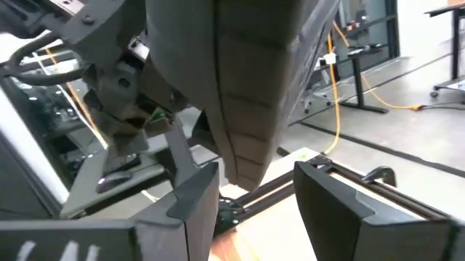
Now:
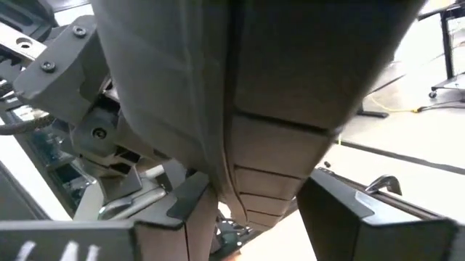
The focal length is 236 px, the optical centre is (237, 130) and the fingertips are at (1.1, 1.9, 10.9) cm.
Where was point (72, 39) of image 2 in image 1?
[109, 0]
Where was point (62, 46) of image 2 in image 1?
[98, 1]
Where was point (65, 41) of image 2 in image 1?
[102, 1]
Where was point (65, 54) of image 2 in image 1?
[101, 11]
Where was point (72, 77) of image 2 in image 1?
[108, 29]
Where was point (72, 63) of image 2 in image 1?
[109, 18]
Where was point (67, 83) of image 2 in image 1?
[104, 34]
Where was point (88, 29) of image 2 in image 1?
out of view
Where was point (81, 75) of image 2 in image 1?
[116, 28]
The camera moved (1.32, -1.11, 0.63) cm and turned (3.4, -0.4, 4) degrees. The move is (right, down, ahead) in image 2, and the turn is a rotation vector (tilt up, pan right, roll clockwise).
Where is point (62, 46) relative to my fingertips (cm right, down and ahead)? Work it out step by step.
Match in image 1: (98, 1)
Lens distortion: small
Without the rotation = (98, 1) rotated by (-3.4, 0.4, -4) degrees = (96, 29)
Parallax in x = 96 - 62 = 34 px
Pixels from centre = 96 - 237 = -141 px
Depth = (focal length * move right - pixels from centre * move ahead) / parallax = (236 * 1.32 - (-141) * 0.63) / 34 = (311.52 - (-88.83)) / 34 = 400.35 / 34 = 11.8 cm
Right of the camera ≈ -8.9 cm
Down from the camera ≈ -4.3 cm
From the fingertips = (right, down, depth) - fingertips = (-8.9, -4.3, 11.8) - (1.1, 1.9, 10.9) = (-10.0, -6.2, 0.9) cm
If I closed now, would that point be between the fingertips? no
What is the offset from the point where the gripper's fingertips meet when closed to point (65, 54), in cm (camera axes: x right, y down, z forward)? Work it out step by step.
Match in image 1: (101, 11)
Lens distortion: small
Without the rotation = (101, 11) rotated by (-3.4, 0.4, -4) degrees = (99, 38)
Parallax in x = 99 - 65 = 34 px
Pixels from centre = 99 - 237 = -138 px
Depth = (focal length * move right - pixels from centre * move ahead) / parallax = (236 * 1.32 - (-138) * 0.63) / 34 = (311.52 - (-86.94)) / 34 = 398.46 / 34 = 11.7 cm
Right of the camera = (x - centre x) * depth / focal length = (65 - 237) * 11.7 / 236 = -8.5 cm
Down from the camera = (y - centre y) * depth / focal length = (54 - 130) * 11.7 / 236 = -3.8 cm
From the fingertips = (right, down, depth) - fingertips = (-8.5, -3.8, 11.7) - (1.1, 1.9, 10.9) = (-9.6, -5.7, 0.8) cm
If I closed now, would that point be between the fingertips? no
